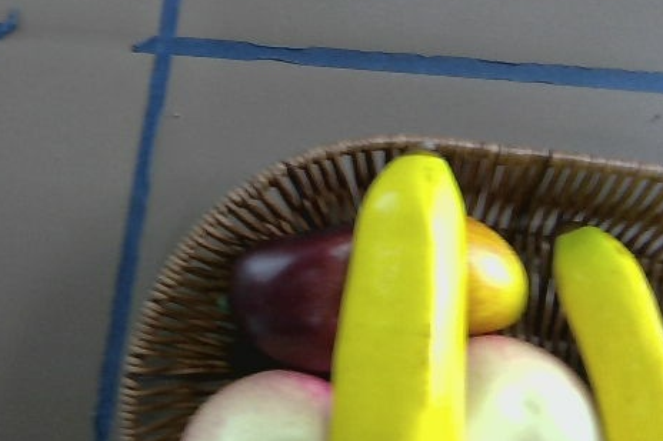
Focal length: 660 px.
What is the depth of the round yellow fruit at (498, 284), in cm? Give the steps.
True size ≈ 3.9 cm
Endpoints: (497, 231), (499, 329)
Size in the image = √((499 − 497)² + (329 − 231)²) = 98 px
Depth = focal length × true size ÷ size in the image = 660 × 3.9 ÷ 98 = 26.3 cm
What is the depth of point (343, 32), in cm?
33.6
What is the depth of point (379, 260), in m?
0.224
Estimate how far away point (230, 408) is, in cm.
25.1
